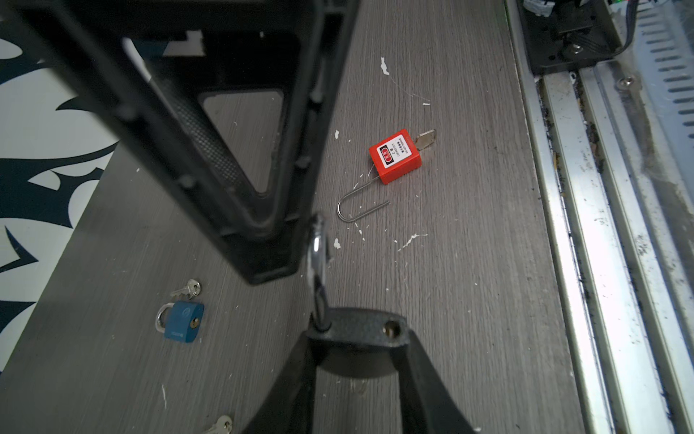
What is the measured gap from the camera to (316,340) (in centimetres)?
8.1

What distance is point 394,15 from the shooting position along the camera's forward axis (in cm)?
36.7

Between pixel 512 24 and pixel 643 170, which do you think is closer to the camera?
pixel 643 170

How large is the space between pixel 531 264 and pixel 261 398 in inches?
10.58

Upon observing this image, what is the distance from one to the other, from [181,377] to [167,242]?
0.171 meters

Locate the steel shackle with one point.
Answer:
[317,259]

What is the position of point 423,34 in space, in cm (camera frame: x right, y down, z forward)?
(9.2, -22.3, 33.4)

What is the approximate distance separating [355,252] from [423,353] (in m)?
0.175

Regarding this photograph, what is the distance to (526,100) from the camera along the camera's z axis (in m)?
0.254

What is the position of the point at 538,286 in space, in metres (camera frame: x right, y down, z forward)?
(0.146, 0.059, 0.195)

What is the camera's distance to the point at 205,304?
0.289 metres

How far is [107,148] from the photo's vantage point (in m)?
0.519

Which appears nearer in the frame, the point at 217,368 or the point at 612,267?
the point at 612,267

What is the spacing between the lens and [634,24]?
8.60 inches

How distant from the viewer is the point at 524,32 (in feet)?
0.912

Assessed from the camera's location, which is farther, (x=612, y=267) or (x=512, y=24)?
(x=512, y=24)

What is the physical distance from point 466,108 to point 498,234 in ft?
0.449

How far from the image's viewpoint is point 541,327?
18.5 cm
